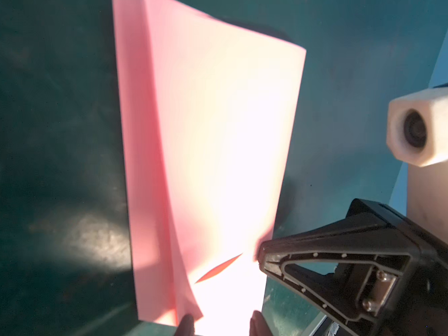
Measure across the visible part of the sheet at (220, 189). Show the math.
Real span ≈ 14.5 cm
Endpoints: (208, 15), (230, 312)
Span in pixels = sqrt((230 - 208)^2 + (312 - 15)^2) = 298 px
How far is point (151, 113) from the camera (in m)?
0.07
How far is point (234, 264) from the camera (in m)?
0.13
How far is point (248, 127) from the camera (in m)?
0.10
